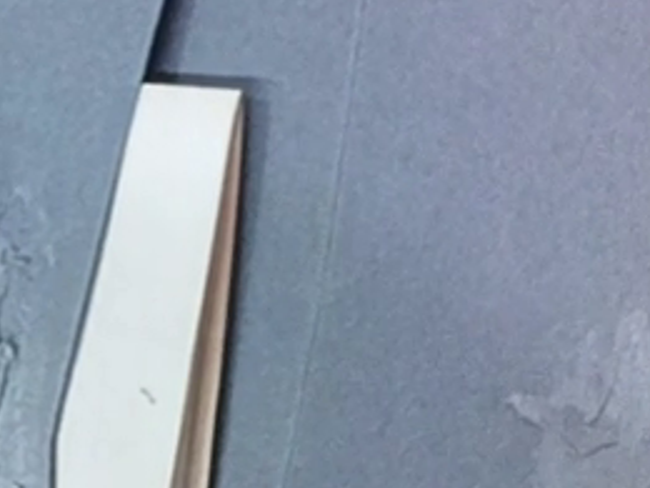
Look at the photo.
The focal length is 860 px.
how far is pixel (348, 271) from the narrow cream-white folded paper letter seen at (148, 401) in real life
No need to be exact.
3 cm
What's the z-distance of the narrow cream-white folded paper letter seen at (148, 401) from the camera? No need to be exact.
9 cm
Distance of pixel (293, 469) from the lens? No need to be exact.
9 cm
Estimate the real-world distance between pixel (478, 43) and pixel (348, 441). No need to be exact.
4 cm
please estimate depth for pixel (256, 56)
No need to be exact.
9 cm
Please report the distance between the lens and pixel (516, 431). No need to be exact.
8 cm
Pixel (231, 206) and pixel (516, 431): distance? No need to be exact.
4 cm
